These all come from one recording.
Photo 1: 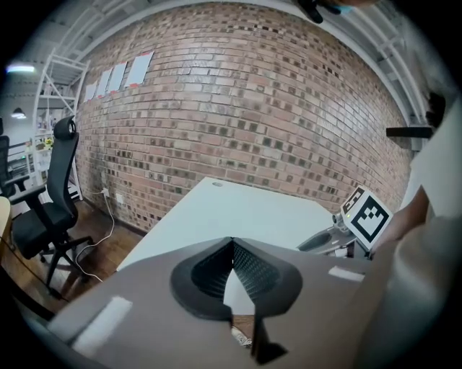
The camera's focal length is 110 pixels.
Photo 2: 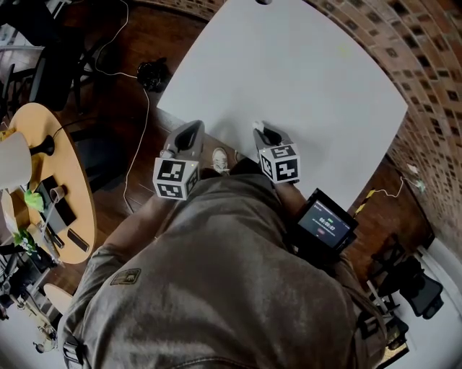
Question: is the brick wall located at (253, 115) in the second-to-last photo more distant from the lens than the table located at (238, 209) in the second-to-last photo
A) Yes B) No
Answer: A

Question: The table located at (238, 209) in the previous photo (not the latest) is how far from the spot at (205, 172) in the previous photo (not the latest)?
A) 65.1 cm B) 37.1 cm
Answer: B

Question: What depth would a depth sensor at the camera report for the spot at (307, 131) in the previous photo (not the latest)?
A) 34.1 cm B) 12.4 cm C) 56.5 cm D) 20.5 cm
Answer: C

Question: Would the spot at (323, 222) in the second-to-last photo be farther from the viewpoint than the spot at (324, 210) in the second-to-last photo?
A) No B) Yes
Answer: A

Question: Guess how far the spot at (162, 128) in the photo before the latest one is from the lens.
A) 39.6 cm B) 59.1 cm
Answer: B

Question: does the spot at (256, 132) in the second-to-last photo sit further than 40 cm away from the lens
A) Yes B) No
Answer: A

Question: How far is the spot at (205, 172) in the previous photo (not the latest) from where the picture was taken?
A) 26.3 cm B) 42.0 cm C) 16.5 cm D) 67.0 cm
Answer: D

